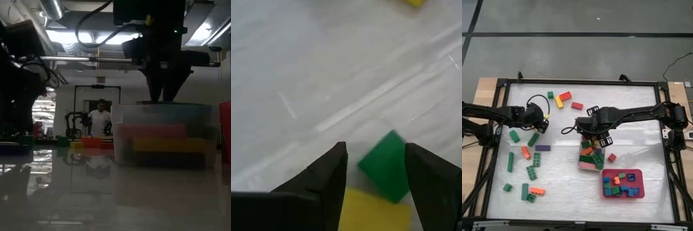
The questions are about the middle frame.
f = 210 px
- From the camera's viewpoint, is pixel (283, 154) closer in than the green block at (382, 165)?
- No
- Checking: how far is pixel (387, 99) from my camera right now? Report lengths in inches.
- Depth: 6.2in.
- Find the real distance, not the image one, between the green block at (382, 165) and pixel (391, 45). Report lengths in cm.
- Best guess: 10.0cm.
